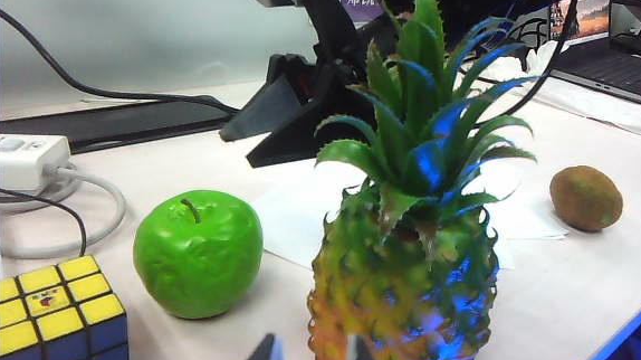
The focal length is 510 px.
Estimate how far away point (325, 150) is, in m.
0.246
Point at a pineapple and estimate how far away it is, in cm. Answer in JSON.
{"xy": [404, 266], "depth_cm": 23.8}
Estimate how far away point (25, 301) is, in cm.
25.6
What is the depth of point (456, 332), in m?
0.249
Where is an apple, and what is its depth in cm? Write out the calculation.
Pixel: (199, 244)
Edge pixels: (156, 206), (243, 293)
Span in the image = √((243 − 156)² + (293 − 206)²) = 123 px
Actual span ≈ 7.9 cm
Depth = focal length × actual span / span in the image = 510 × 7.9 / 123 = 32.8 cm
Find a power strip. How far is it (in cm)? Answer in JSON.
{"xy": [25, 155], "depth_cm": 41.3}
